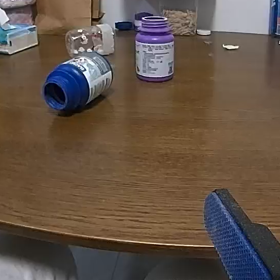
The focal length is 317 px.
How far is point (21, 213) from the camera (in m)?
0.25
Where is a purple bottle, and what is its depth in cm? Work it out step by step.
Location: (155, 56)
Opposite edges: (154, 15), (154, 82)
Apparent span = 82 − 15 = 67 px
Actual span ≈ 10.5 cm
Depth = focal length × actual span / apparent span = 317 × 10.5 / 67 = 49.7 cm
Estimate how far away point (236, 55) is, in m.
0.63
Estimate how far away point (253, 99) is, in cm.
42.1
